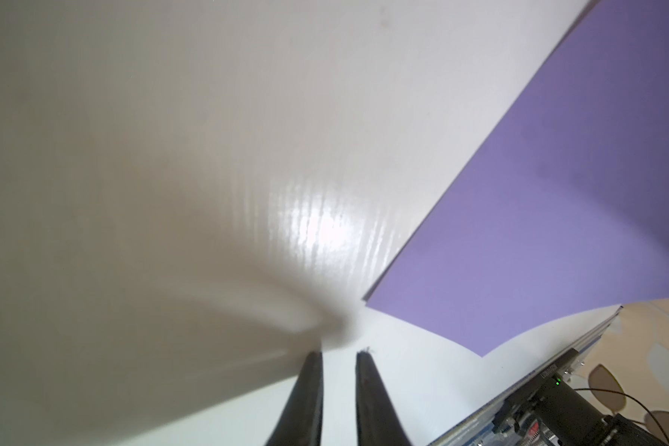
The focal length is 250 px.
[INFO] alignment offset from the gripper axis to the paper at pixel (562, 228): Right 12 centimeters, up 3 centimeters
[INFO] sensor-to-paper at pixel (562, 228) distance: 13 centimeters
